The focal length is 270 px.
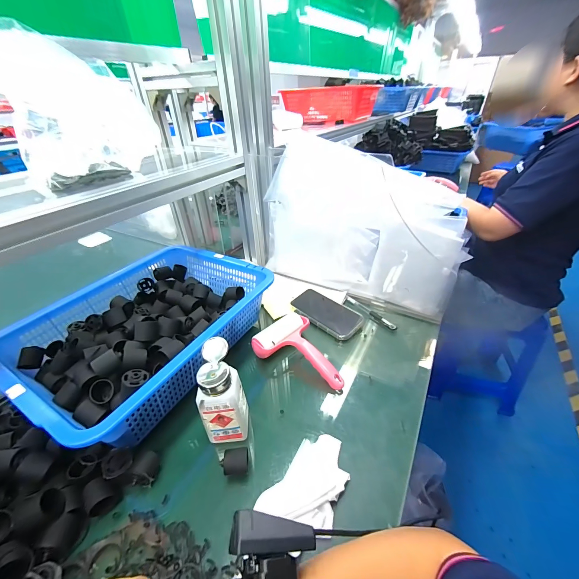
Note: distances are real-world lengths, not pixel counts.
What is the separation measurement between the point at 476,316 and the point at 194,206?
3.448 feet

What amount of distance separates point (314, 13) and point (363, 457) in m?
2.383

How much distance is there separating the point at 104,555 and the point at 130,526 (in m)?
0.032

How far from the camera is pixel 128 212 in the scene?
0.481m

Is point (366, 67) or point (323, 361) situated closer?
point (323, 361)

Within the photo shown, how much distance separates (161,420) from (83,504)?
0.390 feet

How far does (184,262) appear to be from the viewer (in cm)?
64.9

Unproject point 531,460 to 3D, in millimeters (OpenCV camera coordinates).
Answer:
(899, 636, 1020)

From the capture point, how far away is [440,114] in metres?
1.793

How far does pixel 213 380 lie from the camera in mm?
335

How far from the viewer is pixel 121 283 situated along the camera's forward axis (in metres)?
0.561

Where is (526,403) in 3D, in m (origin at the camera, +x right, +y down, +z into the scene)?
(0.943, 0.453, 1.093)

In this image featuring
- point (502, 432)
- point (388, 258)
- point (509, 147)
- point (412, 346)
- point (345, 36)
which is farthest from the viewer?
point (345, 36)

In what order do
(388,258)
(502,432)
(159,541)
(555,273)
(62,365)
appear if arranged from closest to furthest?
(159,541), (62,365), (388,258), (555,273), (502,432)

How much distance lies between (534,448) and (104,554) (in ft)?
4.524

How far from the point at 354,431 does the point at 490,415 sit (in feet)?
3.503

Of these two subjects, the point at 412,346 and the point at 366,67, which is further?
the point at 366,67

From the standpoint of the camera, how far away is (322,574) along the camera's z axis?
0.237 meters

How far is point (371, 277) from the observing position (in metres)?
0.631

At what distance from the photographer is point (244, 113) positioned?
0.553 metres

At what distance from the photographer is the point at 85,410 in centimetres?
35.0

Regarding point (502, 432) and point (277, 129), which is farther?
point (502, 432)

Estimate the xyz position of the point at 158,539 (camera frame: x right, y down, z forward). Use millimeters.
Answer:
(-149, 284, 312)
